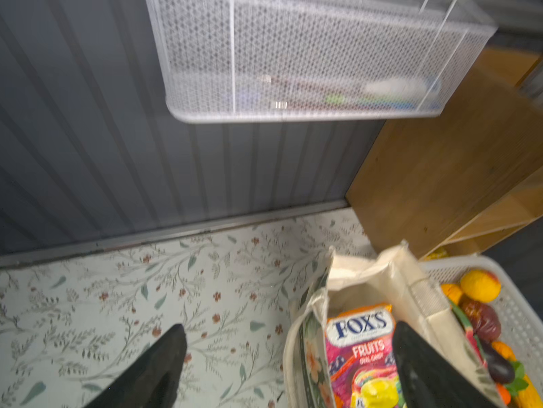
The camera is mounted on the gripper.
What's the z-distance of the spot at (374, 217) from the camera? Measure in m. around 0.574 m
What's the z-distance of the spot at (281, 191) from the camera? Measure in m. around 0.602 m
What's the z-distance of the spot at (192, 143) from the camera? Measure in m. around 0.429 m
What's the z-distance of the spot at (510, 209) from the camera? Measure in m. around 0.496 m
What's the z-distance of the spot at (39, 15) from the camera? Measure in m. around 0.265 m
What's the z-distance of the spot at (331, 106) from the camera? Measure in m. around 0.289 m
